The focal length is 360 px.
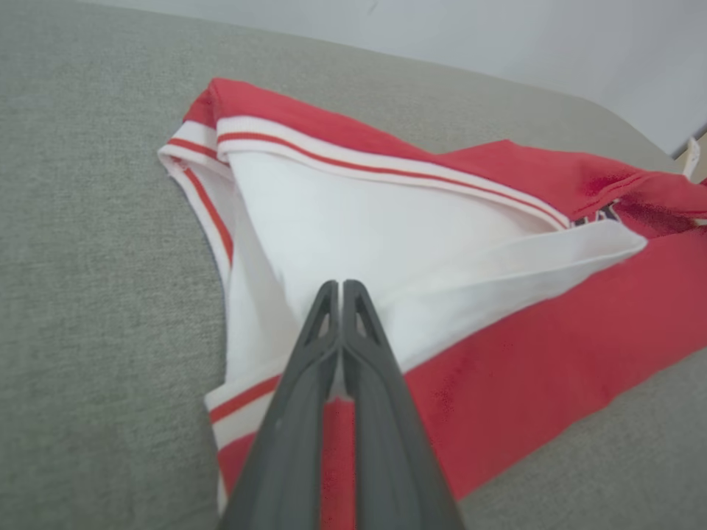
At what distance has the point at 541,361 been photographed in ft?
0.479

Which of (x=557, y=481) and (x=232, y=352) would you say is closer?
(x=232, y=352)

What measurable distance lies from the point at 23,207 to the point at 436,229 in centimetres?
15.0

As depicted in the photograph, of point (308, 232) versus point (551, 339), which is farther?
point (551, 339)

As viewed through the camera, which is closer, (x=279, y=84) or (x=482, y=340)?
(x=482, y=340)

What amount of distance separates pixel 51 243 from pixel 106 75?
0.109 m

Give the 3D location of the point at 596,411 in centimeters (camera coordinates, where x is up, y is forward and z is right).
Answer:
(-5.9, 14.8, 9.7)

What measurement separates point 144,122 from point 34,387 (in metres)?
0.116

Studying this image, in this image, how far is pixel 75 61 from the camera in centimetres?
16.5

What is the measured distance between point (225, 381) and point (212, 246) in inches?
1.84

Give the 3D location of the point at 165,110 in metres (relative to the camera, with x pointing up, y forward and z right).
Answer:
(0.072, 0.160, -0.088)

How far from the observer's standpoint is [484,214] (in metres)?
0.171

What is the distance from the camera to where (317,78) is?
9.42 inches

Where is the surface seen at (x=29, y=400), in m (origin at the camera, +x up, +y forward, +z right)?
(-0.033, 0.082, -0.079)

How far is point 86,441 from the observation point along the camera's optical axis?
0.272 feet

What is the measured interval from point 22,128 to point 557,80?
85.8 cm

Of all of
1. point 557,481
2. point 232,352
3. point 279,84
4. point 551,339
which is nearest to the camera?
point 232,352

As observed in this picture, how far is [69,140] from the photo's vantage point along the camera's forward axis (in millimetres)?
130

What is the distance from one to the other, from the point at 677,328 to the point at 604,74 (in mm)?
806

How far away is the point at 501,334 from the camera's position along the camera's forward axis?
146mm

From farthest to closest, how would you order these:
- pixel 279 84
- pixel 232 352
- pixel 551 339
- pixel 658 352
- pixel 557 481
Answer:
pixel 279 84 → pixel 658 352 → pixel 551 339 → pixel 557 481 → pixel 232 352

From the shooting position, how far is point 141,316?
103 mm

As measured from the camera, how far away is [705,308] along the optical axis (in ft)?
0.697
